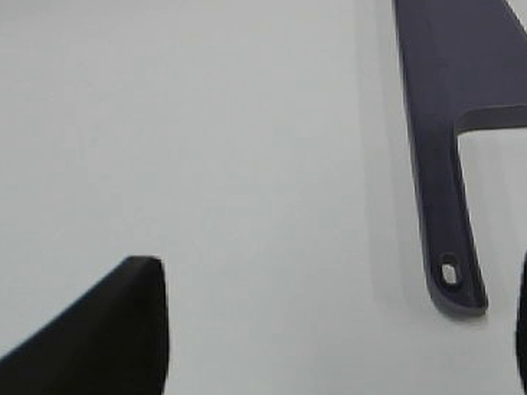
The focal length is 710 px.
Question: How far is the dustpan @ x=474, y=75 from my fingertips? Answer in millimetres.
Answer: ~330 mm

